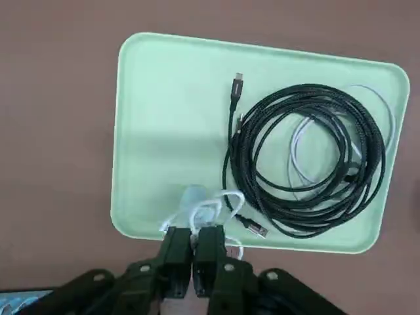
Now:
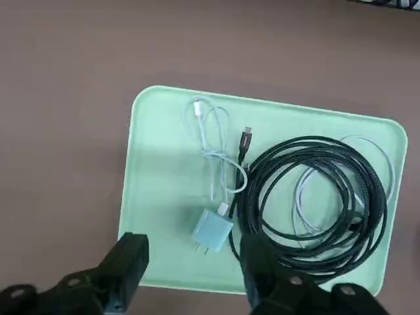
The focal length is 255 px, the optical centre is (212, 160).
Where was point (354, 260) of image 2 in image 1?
[350, 211]
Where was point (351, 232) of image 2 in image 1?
[347, 183]
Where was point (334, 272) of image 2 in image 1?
[329, 224]
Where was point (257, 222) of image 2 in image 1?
[251, 173]
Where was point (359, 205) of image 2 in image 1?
[356, 154]
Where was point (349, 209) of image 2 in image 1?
[345, 160]
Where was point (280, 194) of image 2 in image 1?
[275, 146]
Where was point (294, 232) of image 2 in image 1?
[289, 184]
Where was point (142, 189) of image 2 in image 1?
[132, 142]
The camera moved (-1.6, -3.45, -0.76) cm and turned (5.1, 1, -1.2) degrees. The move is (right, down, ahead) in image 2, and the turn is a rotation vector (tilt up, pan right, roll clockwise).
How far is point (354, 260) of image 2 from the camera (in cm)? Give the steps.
In image 1: (350, 211)
Lens distortion: small
Without the rotation = (350, 211) rotated by (-5.1, -1, 1.2) degrees = (346, 237)
Disparity in y = 237 - 260 = -23 px
Pixels from centre = 237 - 160 = 77 px
Depth = (focal length * move down - pixels from centre * move ahead) / disparity = (255 * (-3.45) - 77 * (-0.76)) / (-23) = (-879.75 - (-58.52)) / (-23) = -821.23 / (-23) = 35.7 cm
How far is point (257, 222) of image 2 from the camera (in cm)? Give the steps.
In image 1: (251, 173)
Lens distortion: small
Without the rotation = (251, 173) rotated by (-5.1, -1, 1.2) degrees = (246, 197)
Disparity in y = 197 - 222 = -25 px
Pixels from centre = 197 - 160 = 37 px
Depth = (focal length * move down - pixels from centre * move ahead) / disparity = (255 * (-3.45) - 37 * (-0.76)) / (-25) = (-879.75 - (-28.12)) / (-25) = -851.63 / (-25) = 34.1 cm
